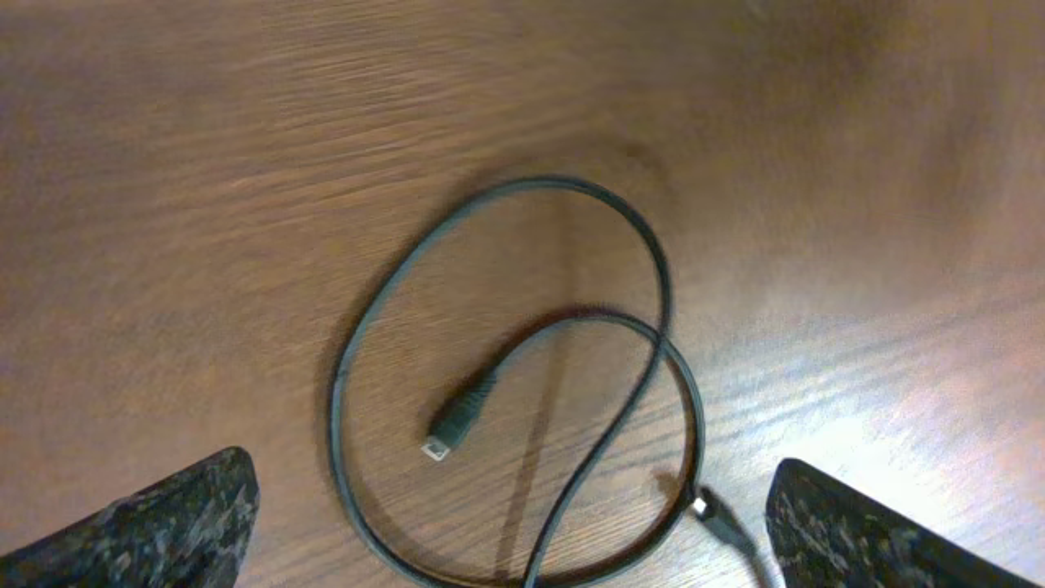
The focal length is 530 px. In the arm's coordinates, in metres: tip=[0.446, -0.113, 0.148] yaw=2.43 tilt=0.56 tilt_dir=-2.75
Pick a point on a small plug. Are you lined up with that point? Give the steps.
Small plug: pixel (459, 414)
Going straight down, the gripper lands at: (431, 379)
Offset right in the image ≈ 0.013 m
Offset up in the image ≈ -0.015 m
Image right, in the arm's axes = (cos(yaw), sin(yaw)) = (cos(2.43), sin(2.43)) = (-0.757, 0.653)
Image up, in the arm's axes = (-sin(yaw), cos(yaw)) = (-0.653, -0.757)
Move = offset right * image right + offset up * image up = 0.013 * (-0.757, 0.653) + (-0.015) * (-0.653, -0.757) = (0.000, 0.020) m
Goal = tip + move = (0.446, -0.113) + (0.000, 0.020) = (0.446, -0.093) m
Distance to move = sqrt(0.000^2 + 0.020^2) = 0.02000 m
Lined up (within 0.02 m)? 0.02000 >= 0.02, so no
